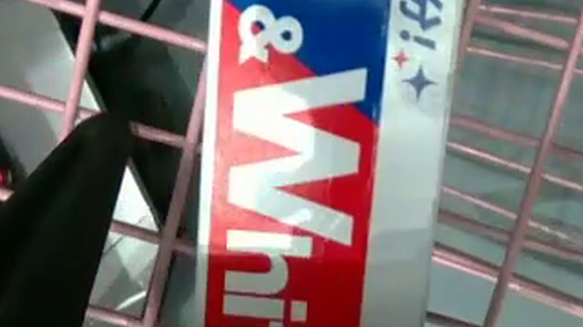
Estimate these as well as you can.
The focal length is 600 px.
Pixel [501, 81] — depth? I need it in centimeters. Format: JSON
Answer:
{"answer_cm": 71.0}
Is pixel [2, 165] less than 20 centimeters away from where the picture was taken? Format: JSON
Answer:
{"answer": false}
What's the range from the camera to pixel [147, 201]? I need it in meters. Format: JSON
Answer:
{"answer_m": 0.518}
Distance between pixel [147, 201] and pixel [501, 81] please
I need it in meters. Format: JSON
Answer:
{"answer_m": 0.444}
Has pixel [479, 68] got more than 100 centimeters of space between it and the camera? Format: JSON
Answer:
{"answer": false}
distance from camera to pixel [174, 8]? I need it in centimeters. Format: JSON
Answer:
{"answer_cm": 72.3}
